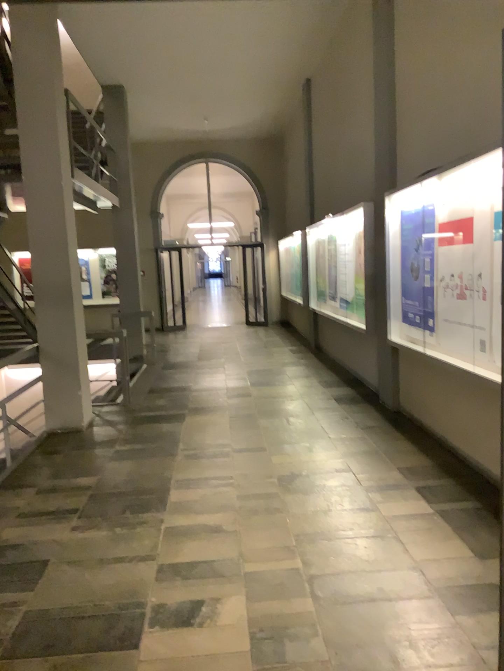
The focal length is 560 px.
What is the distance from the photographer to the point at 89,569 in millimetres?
2955

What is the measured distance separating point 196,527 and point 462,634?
63.5 inches

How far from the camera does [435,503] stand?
11.7ft

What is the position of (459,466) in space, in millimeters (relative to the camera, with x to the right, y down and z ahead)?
(1554, 1034, 4148)

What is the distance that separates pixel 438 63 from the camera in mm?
4383

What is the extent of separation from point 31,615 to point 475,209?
140 inches

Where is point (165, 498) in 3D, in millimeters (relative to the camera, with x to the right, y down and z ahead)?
(-587, 1168, 3820)

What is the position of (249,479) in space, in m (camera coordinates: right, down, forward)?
(-0.01, 1.11, 4.08)

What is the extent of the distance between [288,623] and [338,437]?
8.35 ft

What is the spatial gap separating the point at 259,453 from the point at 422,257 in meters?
2.18

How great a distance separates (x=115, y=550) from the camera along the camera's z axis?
10.3ft

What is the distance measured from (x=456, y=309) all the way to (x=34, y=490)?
3.41 metres

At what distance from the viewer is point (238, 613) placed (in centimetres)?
251

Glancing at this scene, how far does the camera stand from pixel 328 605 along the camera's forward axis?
2.54m

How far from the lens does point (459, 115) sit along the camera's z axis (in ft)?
13.3

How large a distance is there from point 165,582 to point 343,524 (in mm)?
1119

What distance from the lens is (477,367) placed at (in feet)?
12.1

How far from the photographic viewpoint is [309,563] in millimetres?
2900
